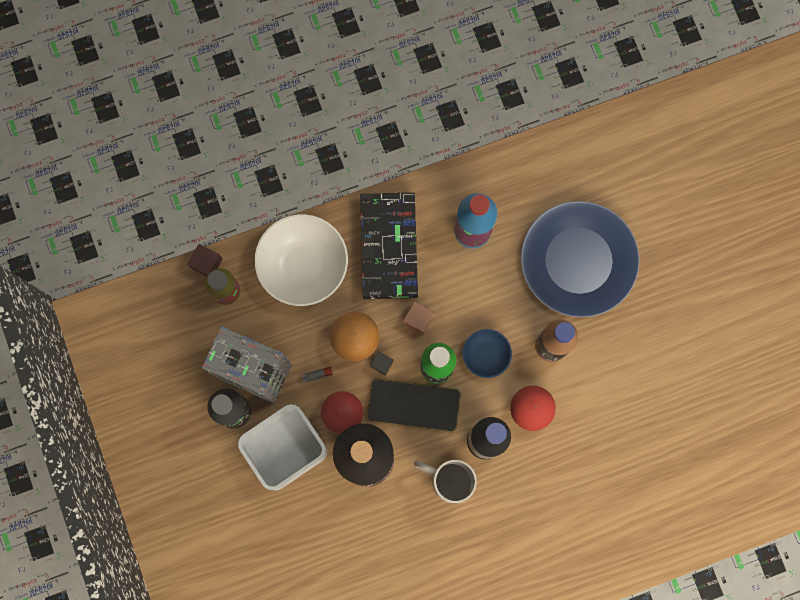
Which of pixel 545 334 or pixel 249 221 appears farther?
pixel 249 221

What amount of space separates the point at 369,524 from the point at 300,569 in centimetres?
13.1

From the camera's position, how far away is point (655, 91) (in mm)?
2116

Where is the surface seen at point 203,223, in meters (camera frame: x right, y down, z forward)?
(-0.478, -0.186, 3.014)

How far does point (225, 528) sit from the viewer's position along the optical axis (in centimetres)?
199.6

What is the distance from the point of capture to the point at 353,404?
6.466 ft

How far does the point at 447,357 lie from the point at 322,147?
1.271 m

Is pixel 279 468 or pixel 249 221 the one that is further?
pixel 249 221

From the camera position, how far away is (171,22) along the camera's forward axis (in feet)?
10.160

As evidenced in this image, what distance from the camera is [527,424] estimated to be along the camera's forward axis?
196.9cm

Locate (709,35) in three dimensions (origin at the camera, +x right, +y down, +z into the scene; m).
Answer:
(0.773, -0.661, 3.094)

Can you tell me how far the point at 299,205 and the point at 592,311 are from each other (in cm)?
116.1

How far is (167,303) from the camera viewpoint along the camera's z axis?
2.055 m

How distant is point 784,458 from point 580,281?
0.437 metres

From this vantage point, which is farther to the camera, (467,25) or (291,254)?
(467,25)

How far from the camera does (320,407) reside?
2.028 metres

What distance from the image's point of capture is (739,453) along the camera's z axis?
6.617 feet
